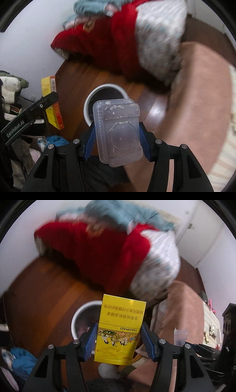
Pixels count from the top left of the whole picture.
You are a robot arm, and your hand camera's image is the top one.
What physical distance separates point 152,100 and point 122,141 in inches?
22.82

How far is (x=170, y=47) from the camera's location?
28.4cm

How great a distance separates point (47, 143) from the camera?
0.56 meters

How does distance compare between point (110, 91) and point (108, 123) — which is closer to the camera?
point (108, 123)

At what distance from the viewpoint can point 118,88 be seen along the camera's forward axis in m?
0.44

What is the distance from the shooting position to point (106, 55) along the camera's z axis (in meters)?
0.61

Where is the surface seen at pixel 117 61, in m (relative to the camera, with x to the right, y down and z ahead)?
(-0.004, -0.277, 0.613)

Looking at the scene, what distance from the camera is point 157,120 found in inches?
22.73

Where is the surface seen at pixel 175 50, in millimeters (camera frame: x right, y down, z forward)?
(247, -212, 290)

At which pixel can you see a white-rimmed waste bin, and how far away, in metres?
(88, 103), 0.493 metres

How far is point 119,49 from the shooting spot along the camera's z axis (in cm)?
46.2

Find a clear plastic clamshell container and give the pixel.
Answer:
[118,133]

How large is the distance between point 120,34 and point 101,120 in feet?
1.45

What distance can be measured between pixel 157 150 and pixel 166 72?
46.3 centimetres

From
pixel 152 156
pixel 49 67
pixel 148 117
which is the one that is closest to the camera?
pixel 152 156

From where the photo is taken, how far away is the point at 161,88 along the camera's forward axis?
63.5cm

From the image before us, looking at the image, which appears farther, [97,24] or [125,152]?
[97,24]

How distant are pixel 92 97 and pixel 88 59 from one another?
79.5 cm

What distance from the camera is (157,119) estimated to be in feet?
1.90
